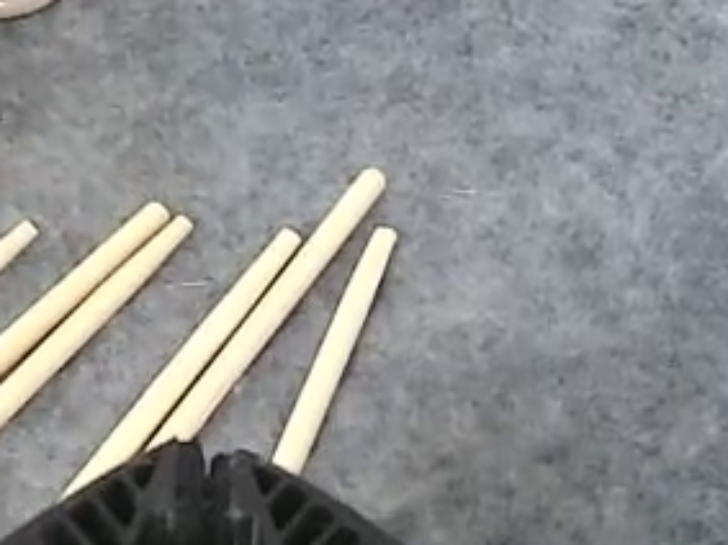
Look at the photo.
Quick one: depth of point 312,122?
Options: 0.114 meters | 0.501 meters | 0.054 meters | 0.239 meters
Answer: 0.239 meters
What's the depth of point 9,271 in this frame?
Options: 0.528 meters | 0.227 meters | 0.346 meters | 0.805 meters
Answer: 0.227 meters
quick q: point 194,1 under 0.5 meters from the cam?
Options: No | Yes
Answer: Yes
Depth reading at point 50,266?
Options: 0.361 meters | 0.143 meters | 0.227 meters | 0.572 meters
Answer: 0.227 meters
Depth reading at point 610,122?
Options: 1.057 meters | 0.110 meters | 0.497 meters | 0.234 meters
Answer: 0.234 meters
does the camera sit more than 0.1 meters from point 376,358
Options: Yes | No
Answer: Yes
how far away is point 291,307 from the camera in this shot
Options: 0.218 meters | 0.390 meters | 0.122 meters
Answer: 0.218 meters
